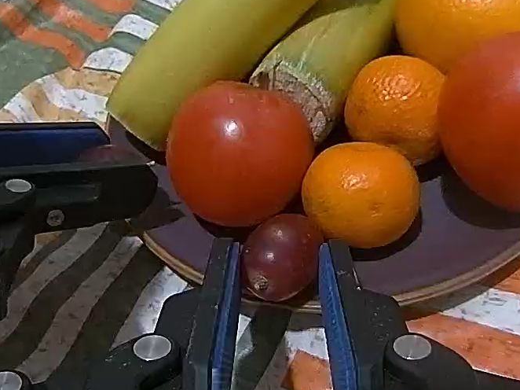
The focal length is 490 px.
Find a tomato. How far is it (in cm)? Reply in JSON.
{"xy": [238, 144], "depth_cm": 13.6}
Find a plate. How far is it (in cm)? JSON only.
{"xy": [460, 240], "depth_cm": 13.3}
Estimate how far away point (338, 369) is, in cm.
7.8
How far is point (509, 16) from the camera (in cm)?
13.8
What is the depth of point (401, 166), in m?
0.132
